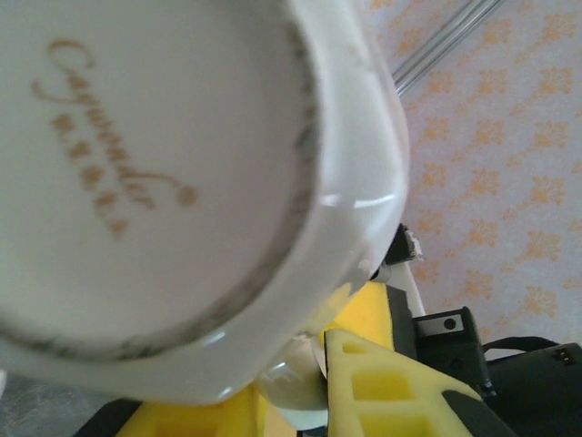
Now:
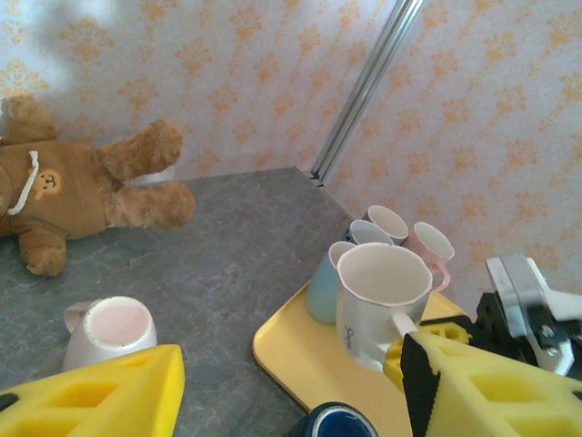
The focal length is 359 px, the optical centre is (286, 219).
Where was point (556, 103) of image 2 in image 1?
[463, 239]
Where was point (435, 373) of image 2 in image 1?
on the gripper
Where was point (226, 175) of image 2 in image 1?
hidden
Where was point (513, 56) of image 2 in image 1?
[441, 187]
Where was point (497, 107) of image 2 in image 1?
[418, 224]
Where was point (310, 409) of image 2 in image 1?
out of view
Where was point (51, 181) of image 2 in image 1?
out of view
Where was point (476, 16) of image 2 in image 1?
[423, 141]
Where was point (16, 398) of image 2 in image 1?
on the gripper
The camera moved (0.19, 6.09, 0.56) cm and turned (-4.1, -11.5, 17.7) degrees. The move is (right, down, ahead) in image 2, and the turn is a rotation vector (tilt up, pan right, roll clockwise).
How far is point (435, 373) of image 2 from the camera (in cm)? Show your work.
Match in image 1: it moves with the camera, so can't triangulate
Depth by eye ~ 7.2 cm
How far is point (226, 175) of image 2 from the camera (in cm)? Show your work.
Match in image 1: hidden, so can't triangulate
Depth by eye ~ 73.2 cm
